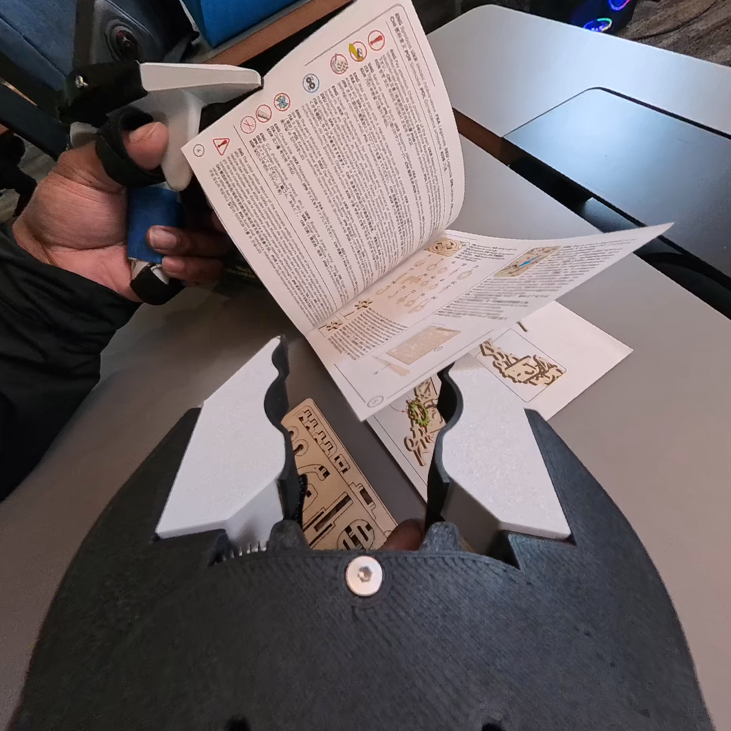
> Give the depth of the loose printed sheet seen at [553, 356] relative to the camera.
18.1 centimetres
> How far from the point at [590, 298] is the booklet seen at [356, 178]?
16.1 centimetres
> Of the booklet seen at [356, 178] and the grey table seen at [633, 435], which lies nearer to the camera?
the grey table
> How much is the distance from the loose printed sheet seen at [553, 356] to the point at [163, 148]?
25.7 centimetres
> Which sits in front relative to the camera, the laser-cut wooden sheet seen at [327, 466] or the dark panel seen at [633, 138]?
the laser-cut wooden sheet
